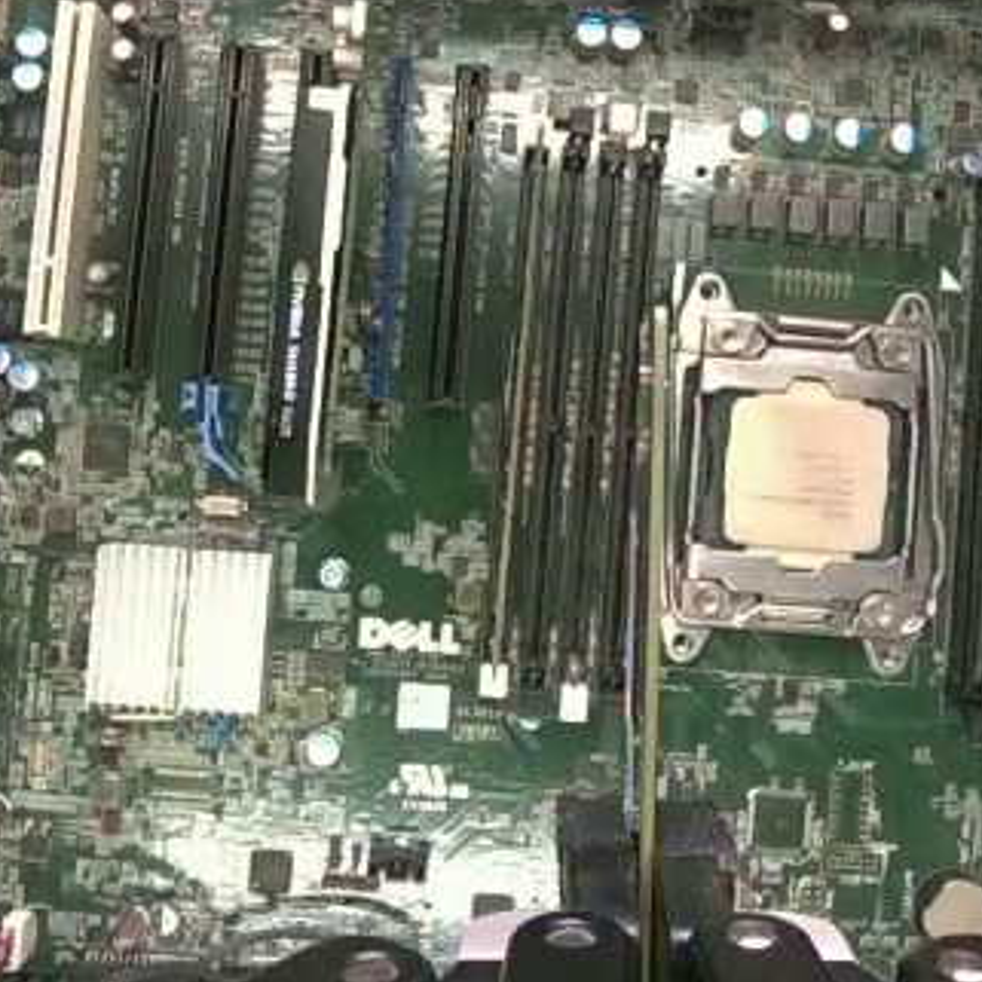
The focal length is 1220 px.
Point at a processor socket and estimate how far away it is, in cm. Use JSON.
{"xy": [806, 518], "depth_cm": 31.9}
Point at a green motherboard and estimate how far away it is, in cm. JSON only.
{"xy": [827, 105], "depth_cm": 33.3}
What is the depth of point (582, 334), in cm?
32.4
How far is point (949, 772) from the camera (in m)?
0.326
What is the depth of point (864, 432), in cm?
32.2
